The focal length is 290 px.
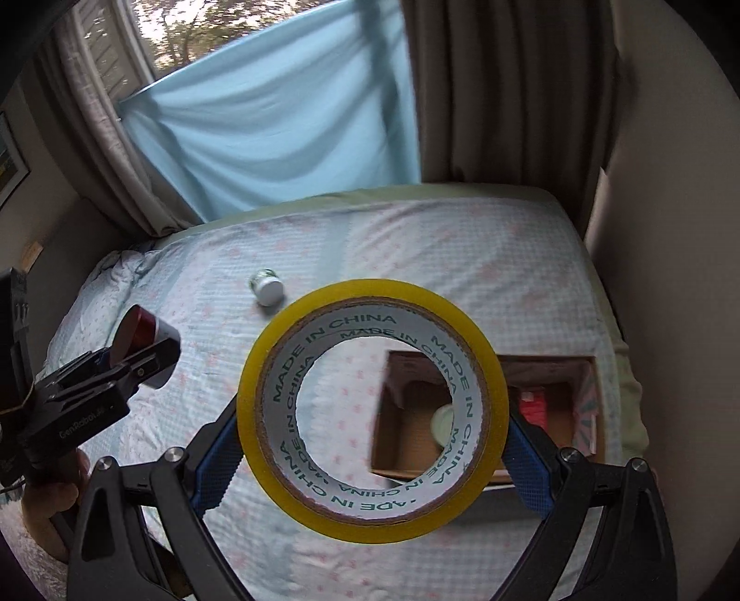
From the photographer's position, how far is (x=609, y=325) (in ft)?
1.38

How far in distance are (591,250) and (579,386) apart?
636 millimetres

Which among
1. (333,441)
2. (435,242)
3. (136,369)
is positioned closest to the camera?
(136,369)

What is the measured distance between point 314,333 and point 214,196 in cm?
135.2

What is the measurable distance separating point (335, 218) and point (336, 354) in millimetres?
397

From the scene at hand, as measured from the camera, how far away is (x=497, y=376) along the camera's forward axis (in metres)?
0.09

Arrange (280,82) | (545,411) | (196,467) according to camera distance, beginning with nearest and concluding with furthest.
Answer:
1. (196,467)
2. (545,411)
3. (280,82)

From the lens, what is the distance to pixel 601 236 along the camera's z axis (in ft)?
2.08

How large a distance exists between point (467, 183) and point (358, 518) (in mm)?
849

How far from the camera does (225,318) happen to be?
643mm

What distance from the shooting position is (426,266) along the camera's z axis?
590 millimetres

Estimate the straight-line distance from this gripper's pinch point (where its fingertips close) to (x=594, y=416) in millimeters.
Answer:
354

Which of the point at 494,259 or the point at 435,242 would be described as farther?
the point at 435,242

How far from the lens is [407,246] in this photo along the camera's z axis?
63.1 cm

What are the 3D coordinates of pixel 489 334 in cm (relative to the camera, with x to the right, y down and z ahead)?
(21.2, 3.2, 47.7)

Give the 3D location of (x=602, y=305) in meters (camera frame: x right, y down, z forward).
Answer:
(0.483, -0.021, 0.444)

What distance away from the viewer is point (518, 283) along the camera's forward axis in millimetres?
514

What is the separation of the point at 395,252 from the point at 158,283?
2.767 ft

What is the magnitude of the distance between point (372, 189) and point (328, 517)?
843mm

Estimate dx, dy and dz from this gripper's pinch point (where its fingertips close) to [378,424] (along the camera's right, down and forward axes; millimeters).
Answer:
(9, 105, 223)

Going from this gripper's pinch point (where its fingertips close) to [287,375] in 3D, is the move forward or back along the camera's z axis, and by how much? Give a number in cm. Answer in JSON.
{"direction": "back", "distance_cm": 2.9}

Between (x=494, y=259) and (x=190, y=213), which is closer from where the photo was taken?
(x=494, y=259)

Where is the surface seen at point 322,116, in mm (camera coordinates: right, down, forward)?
(-166, -687, 790)

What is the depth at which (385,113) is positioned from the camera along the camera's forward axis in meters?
0.77

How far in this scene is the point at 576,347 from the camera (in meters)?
0.41

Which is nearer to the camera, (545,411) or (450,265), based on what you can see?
(545,411)

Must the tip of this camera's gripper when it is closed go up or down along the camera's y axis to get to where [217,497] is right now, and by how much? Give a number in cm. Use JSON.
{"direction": "down", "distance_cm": 2.3}
